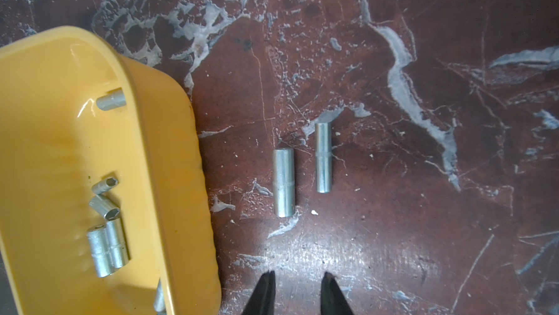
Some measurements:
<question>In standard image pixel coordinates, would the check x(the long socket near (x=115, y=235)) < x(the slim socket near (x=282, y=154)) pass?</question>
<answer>Yes</answer>
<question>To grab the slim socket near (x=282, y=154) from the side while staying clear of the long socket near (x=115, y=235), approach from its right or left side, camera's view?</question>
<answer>Right</answer>
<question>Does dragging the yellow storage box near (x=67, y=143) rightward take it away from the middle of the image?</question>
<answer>No</answer>
